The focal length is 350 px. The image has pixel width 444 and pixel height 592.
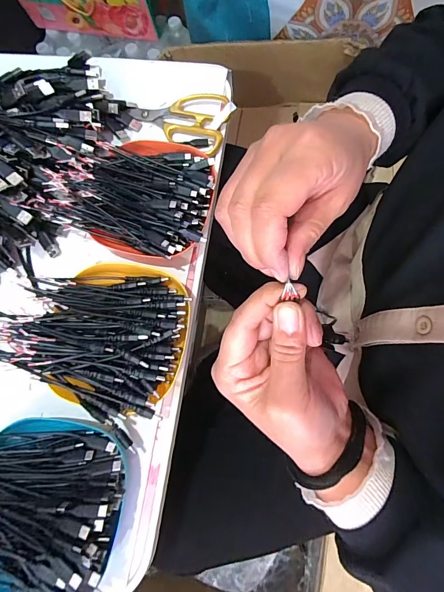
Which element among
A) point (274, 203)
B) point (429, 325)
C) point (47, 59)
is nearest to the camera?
point (274, 203)

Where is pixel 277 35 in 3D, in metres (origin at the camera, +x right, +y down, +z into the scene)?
(0.115, -0.535, 0.633)

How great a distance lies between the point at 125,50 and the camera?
0.79 meters

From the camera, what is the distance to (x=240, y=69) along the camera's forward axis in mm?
689

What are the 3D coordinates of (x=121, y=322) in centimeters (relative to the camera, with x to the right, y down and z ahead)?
(-9.2, 1.9, 35.7)

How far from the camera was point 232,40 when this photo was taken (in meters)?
0.66

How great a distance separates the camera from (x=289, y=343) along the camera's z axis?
8.09 inches

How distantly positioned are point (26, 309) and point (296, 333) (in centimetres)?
28.4

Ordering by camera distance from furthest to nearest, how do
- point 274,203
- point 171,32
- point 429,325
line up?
point 171,32 → point 429,325 → point 274,203

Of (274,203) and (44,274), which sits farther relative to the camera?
(44,274)

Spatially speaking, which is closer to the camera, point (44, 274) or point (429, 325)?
point (429, 325)

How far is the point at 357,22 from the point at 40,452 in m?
0.80

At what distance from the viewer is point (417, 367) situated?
230 mm

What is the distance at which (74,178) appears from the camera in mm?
381

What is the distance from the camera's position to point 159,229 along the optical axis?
36.0cm

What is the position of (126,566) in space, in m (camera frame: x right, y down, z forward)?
(-0.079, 0.235, 0.367)

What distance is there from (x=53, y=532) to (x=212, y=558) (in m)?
0.21

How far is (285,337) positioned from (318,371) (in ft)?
0.19

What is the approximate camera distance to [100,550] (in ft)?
1.10

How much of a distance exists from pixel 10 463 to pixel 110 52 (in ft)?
2.84

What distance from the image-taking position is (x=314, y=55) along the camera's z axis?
0.62 metres

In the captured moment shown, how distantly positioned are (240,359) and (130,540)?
0.25 meters
